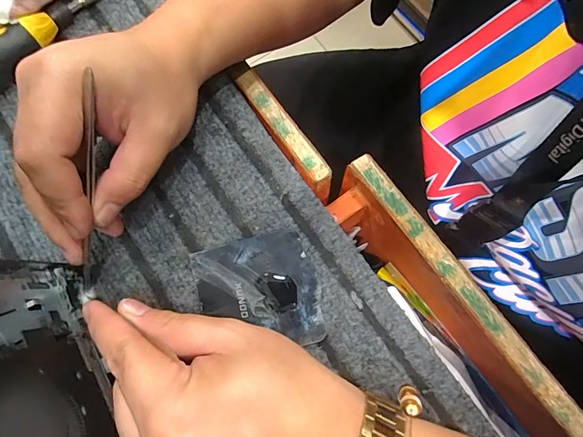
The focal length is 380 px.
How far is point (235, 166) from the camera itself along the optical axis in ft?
0.914

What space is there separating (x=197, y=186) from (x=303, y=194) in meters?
0.078

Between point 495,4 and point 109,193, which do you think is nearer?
point 109,193

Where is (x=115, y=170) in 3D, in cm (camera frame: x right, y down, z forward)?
(-10.0, -2.7, 21.3)

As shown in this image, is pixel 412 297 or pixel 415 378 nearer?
pixel 415 378

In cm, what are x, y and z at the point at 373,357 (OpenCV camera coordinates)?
(5.3, 9.0, 24.3)

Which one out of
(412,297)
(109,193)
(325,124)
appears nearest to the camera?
(109,193)

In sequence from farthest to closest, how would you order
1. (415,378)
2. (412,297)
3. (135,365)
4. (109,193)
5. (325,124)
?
(325,124)
(412,297)
(415,378)
(109,193)
(135,365)

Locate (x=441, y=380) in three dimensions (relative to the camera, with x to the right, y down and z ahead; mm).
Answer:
(95, 103, 239)

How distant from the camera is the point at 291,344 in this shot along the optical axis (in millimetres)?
202

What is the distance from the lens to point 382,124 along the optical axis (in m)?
0.490

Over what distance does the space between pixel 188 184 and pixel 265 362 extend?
149 mm

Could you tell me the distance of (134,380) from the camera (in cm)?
16.4

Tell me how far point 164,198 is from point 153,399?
0.498ft

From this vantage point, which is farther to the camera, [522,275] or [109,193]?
[522,275]

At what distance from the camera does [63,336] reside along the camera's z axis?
19.8cm

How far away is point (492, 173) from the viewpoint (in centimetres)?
30.4

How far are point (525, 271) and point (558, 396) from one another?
92mm

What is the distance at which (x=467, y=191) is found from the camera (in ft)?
1.065

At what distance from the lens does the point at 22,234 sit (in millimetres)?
265

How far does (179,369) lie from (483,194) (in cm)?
27.7

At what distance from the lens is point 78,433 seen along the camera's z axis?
17.4 centimetres

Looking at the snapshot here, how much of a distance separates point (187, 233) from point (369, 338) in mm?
143
